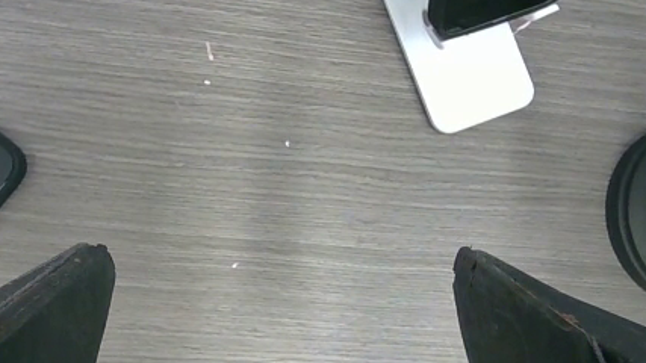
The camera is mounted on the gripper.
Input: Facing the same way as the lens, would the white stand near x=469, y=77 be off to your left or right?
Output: right
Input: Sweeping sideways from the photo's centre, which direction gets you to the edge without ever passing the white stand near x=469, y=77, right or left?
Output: left
